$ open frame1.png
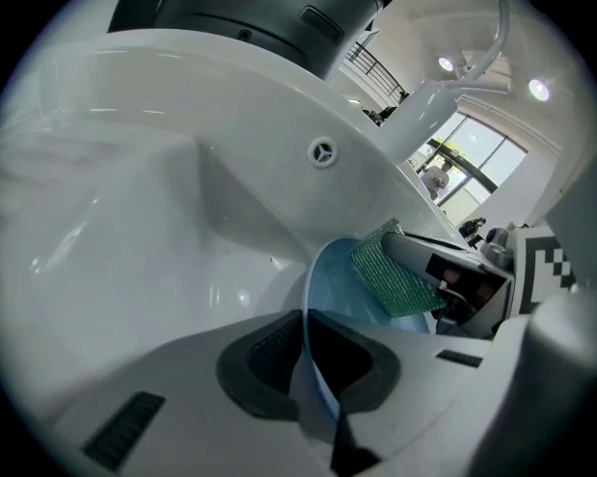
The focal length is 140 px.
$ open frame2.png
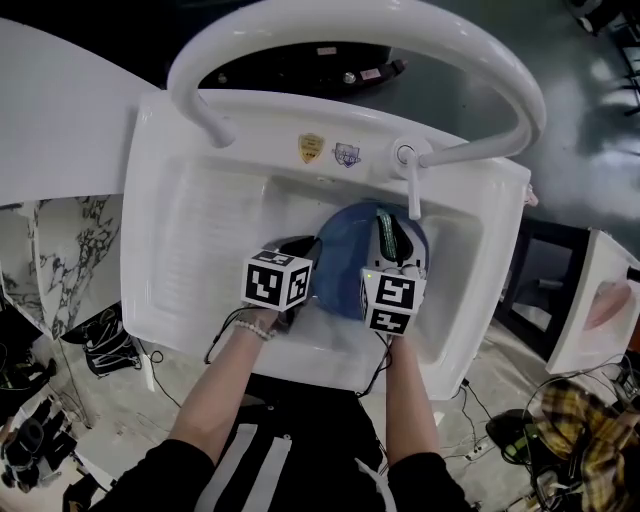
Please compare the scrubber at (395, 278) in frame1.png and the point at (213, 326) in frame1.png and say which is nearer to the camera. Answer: the point at (213, 326) in frame1.png
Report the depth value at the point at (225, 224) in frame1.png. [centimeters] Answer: 13.4 cm
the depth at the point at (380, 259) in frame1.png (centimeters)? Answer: 15.6 cm
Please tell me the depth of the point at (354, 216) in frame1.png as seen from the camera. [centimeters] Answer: 17.5 cm
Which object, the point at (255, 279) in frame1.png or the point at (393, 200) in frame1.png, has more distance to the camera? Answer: the point at (393, 200) in frame1.png
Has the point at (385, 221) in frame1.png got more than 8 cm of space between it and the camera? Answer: yes
